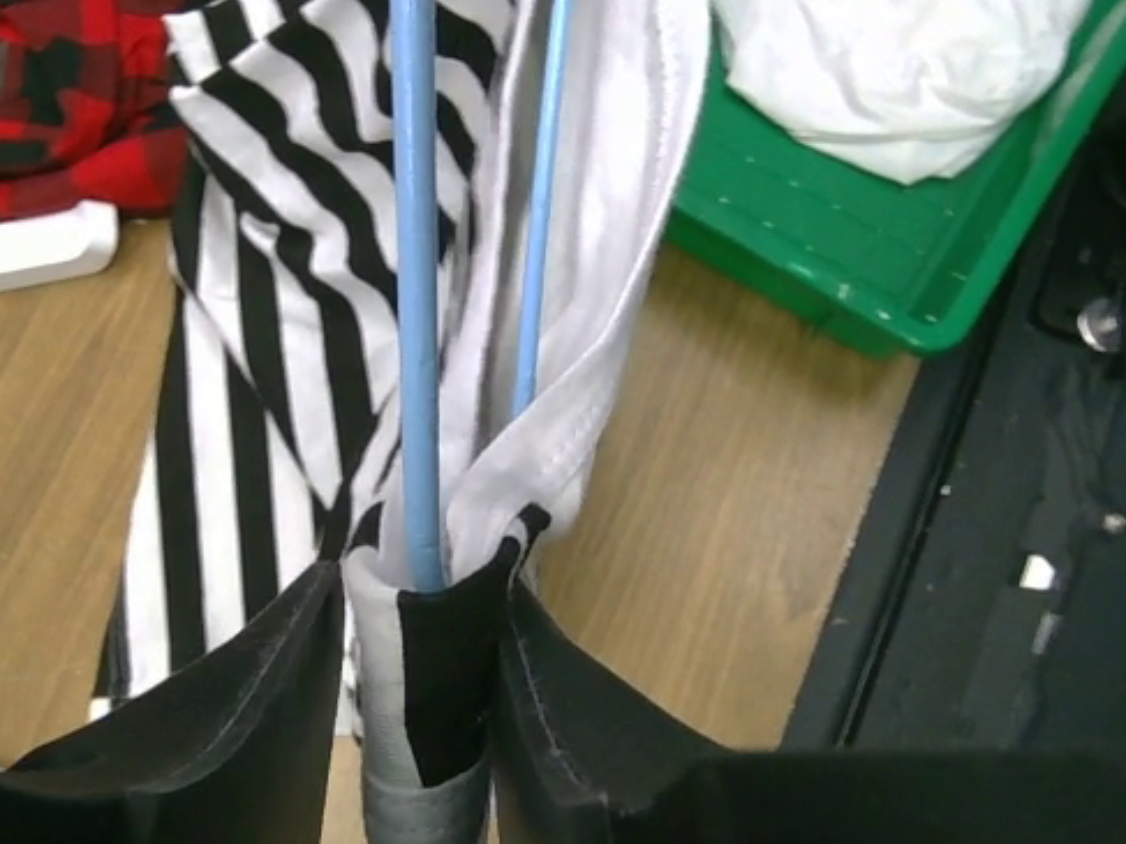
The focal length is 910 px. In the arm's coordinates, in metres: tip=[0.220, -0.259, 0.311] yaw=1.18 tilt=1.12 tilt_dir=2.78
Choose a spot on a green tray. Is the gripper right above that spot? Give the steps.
Green tray: pixel (893, 267)
Where the gripper would land: (411, 583)
Error right in the picture ≈ 0.214 m
Error up in the picture ≈ 0.193 m
Picture right, in the arm's axes = (cos(yaw), sin(yaw)) = (cos(1.18), sin(1.18)) = (0.381, 0.925)
Picture up, in the arm's axes = (-sin(yaw), cos(yaw)) = (-0.925, 0.381)
Move = error right × picture right + error up × picture up = 0.214 × (0.381, 0.925) + 0.193 × (-0.925, 0.381) = (-0.097, 0.271) m
New position = tip + move = (0.220, -0.259) + (-0.097, 0.271) = (0.123, 0.012) m
Distance to move = √((-0.097)² + 0.271²) = 0.288 m
Lined up (within 0.02 m)? 0.288 ≥ 0.02, so no
